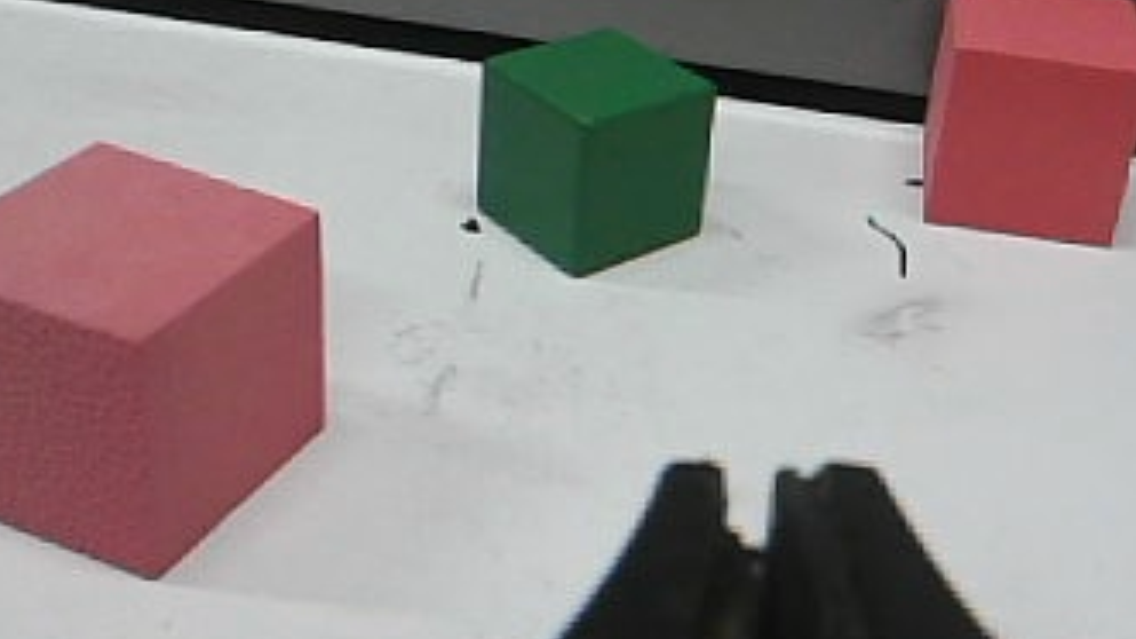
[request] If I stand where the camera is, which way do I move my hand to go from the red cube at <111, 328> to the green cube at <592, 121>, left or right?
[reply] right
[request] If I nudge the green cube at <592, 121> closer to the red cube at <111, 328>, which way does it travel in the photo, left or right?
[reply] left
[request] Once the picture is rotated 180 degrees, which would have the smaller top-origin y pixel value, the green cube at <592, 121> or the red cube at <111, 328>?
[reply] the red cube
